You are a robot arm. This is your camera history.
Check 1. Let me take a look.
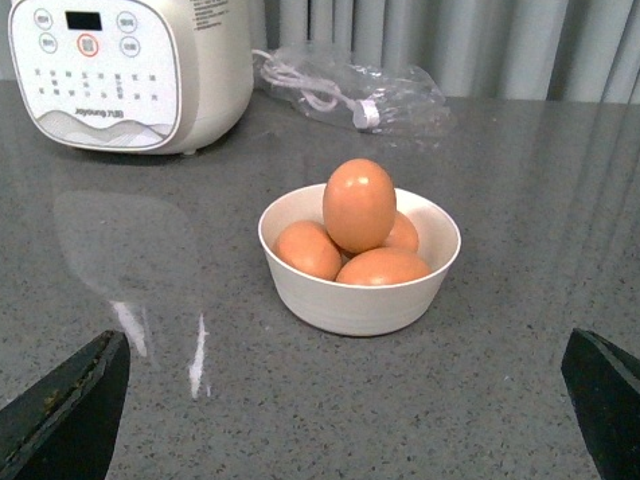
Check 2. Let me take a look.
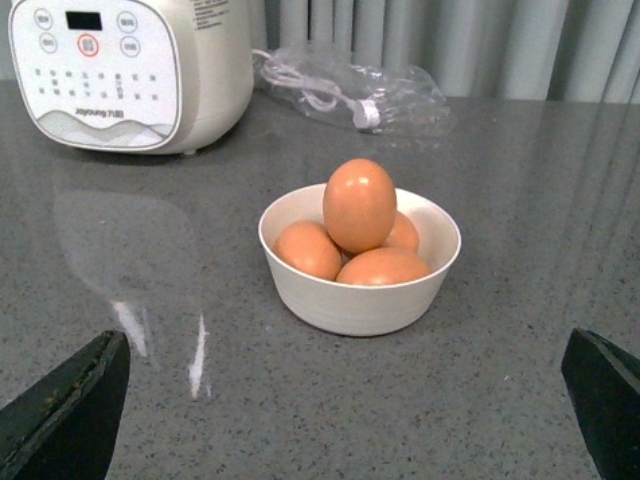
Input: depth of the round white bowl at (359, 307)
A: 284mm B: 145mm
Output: A: 284mm
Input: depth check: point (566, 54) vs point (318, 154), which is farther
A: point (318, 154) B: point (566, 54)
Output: B: point (566, 54)
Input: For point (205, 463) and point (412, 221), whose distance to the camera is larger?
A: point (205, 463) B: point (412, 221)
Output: B: point (412, 221)
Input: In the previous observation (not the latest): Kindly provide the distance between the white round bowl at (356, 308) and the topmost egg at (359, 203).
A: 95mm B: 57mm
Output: B: 57mm
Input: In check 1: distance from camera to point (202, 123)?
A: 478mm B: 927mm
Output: A: 478mm
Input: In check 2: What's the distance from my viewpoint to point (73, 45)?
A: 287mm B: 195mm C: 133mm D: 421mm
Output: D: 421mm
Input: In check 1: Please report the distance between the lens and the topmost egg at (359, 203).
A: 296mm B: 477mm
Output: A: 296mm
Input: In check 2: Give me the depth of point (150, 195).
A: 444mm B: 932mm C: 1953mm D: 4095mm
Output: A: 444mm
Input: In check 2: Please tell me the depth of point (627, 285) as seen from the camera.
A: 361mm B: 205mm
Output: A: 361mm
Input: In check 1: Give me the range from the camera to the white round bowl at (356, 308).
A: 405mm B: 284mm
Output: B: 284mm
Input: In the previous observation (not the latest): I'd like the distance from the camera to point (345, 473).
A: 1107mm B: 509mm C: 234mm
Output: C: 234mm
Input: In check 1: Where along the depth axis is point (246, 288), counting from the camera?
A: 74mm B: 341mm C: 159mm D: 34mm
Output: B: 341mm
